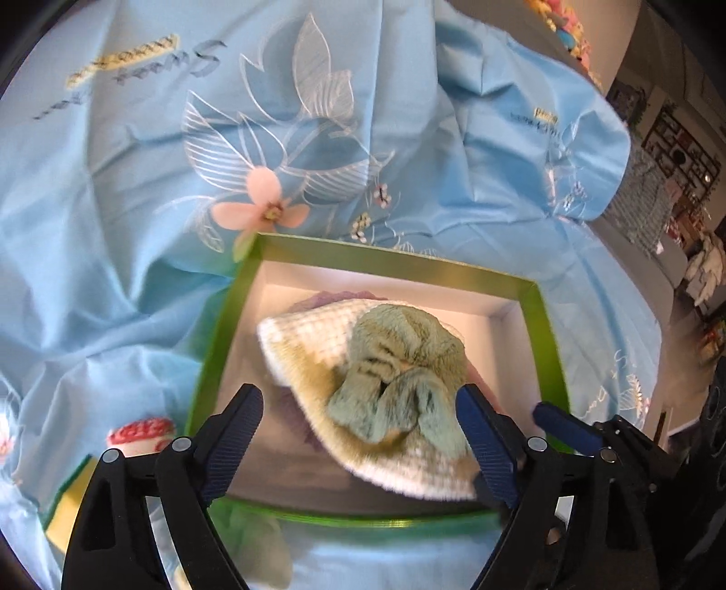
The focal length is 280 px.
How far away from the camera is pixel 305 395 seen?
149 mm

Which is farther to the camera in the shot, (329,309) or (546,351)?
(546,351)

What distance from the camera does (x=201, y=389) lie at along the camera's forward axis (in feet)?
0.479

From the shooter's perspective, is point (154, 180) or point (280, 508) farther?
point (154, 180)

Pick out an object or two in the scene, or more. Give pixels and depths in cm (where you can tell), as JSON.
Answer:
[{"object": "green-rimmed box", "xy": [389, 260], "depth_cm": 23.7}, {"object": "yellow-green sponge", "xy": [68, 513]}, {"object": "cream waffle-knit cloth", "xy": [318, 327], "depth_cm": 16.4}, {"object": "fuzzy green soft toy", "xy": [403, 358], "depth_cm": 15.2}, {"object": "blue embroidered sheet", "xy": [137, 227], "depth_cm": 15.9}]

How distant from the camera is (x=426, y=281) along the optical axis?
255mm

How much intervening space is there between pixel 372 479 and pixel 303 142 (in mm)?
236

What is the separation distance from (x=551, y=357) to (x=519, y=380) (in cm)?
4.8

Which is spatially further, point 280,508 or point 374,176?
point 374,176

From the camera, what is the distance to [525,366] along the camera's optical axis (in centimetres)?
23.6

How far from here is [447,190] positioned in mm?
362

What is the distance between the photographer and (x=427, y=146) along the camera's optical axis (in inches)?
11.53

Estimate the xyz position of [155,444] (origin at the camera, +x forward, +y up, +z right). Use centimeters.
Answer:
(15.2, -10.2, -15.5)

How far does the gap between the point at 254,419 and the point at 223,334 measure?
100mm

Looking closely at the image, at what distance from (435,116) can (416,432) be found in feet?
0.932

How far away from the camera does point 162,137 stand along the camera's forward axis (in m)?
0.134

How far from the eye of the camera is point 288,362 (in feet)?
0.499

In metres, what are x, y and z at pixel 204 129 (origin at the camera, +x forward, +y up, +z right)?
(0.146, 0.129, -0.111)
